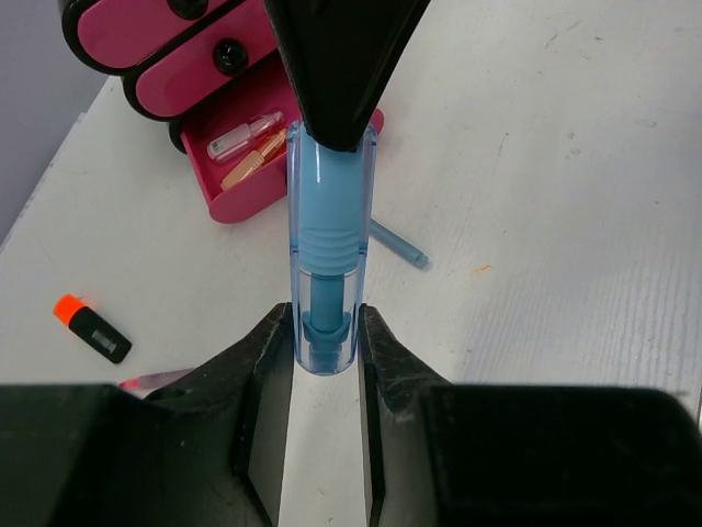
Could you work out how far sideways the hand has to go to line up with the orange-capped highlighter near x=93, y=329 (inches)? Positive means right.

-9.3

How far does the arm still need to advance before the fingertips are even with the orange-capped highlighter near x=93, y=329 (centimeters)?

13.1

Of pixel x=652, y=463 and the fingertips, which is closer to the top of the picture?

the fingertips

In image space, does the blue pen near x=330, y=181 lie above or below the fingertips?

above

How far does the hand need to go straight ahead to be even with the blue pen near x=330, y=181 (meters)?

0.019

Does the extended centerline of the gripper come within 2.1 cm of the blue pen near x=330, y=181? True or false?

false

